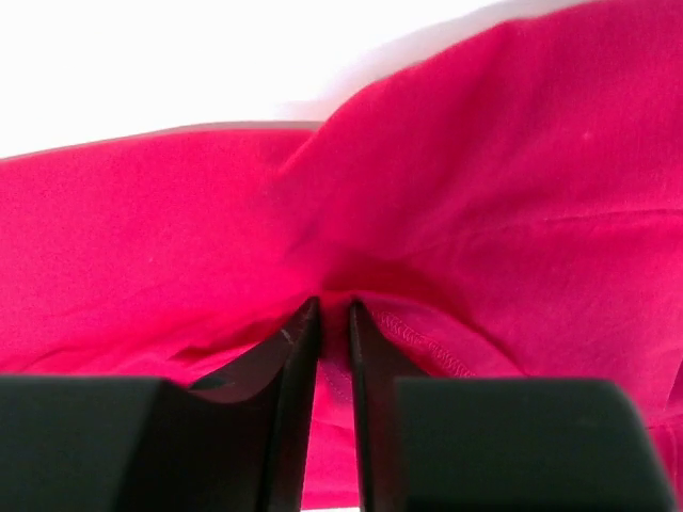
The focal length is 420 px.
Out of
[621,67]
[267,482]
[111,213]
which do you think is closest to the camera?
[267,482]

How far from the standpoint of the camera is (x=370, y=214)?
130 millimetres

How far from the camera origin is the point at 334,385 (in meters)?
0.166

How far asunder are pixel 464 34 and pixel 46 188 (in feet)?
0.439

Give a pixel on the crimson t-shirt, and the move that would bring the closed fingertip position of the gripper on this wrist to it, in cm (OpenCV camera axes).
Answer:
(480, 191), offset (4.5, -3.8, -2.3)

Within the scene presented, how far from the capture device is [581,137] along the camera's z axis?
118mm

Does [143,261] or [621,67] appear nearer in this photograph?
[621,67]

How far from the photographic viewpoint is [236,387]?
73 mm

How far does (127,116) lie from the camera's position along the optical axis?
12.3 centimetres

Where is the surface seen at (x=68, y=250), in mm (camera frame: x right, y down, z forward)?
(-97, -1, 142)

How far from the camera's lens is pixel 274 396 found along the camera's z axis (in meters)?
0.071

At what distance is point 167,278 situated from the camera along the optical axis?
0.145 metres

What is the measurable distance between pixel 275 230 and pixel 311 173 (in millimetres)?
23

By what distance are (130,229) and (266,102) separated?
6.2 cm

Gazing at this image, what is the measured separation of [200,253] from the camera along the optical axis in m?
0.139

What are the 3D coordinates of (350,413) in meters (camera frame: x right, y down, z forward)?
(0.000, 0.068, 0.176)

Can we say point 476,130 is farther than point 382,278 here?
No

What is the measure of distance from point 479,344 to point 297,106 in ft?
0.339
